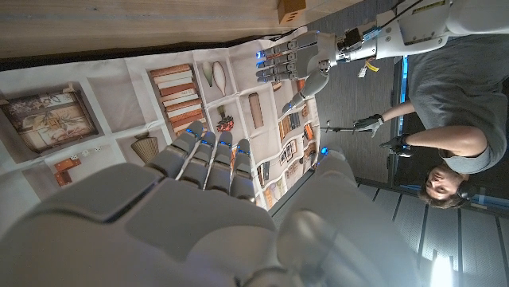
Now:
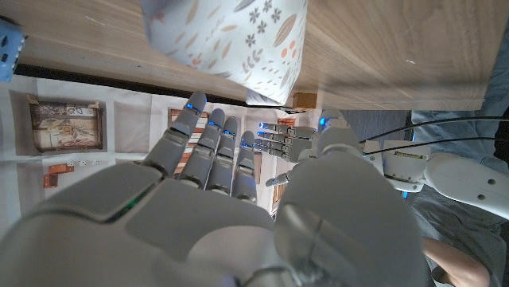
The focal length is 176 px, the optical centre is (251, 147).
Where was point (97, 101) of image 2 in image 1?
[70, 83]
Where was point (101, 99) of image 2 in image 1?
[72, 79]
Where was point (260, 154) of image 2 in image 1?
[256, 94]
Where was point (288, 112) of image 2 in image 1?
[273, 40]
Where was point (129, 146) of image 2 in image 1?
[124, 122]
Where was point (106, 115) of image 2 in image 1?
[87, 96]
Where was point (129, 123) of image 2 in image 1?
[113, 99]
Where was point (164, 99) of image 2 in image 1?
[138, 61]
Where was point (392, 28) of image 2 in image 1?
out of view
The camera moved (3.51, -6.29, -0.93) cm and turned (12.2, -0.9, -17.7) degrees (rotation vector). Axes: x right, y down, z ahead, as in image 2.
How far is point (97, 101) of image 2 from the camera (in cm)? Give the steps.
Match in image 1: (70, 83)
Lens distortion: small
Corrected for the turn = (70, 83) rotated by (-12.2, 0.9, 17.7) degrees = (109, 77)
Parallax in y = 77 - 101 = -24 px
Pixels from centre = 77 - 147 = -70 px
Depth = (focal length * move down - pixels from centre * move ahead) / parallax = (176 * (-6.29) - (-70) * (-0.93)) / (-24) = (-1107.04 - 65.1) / (-24) = -1172.14 / (-24) = 48.8 cm
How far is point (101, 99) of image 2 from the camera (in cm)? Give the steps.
Match in image 1: (72, 79)
Lens distortion: small, but non-square pixels can throw off triangulation
Depth: about 50.5 cm
